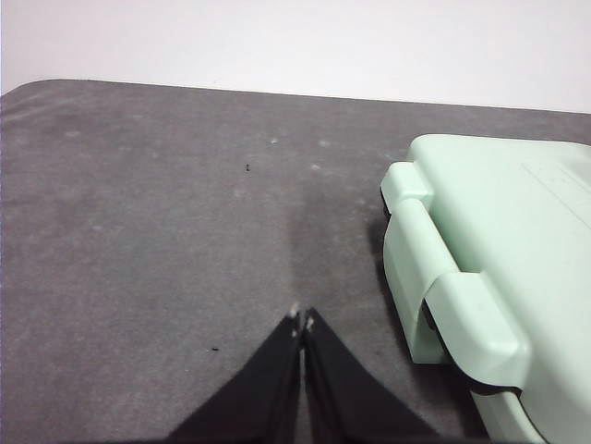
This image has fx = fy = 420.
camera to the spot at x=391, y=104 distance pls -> 683 millimetres
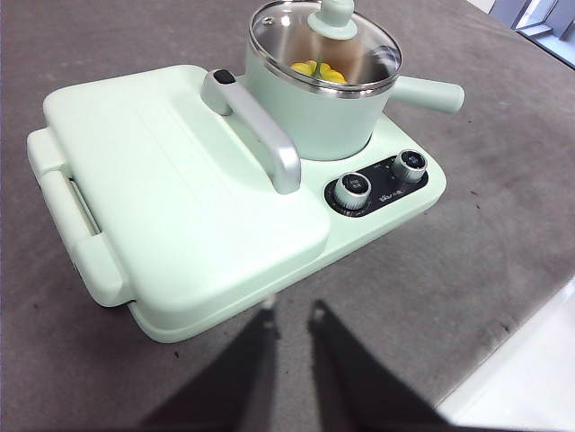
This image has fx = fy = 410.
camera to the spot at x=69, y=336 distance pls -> 329 millimetres
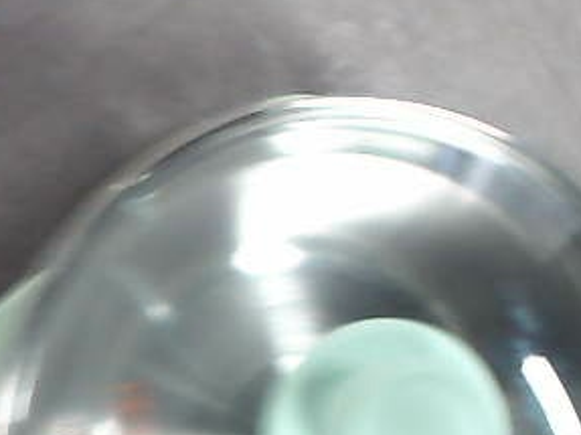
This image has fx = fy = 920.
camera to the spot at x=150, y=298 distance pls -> 193 millimetres
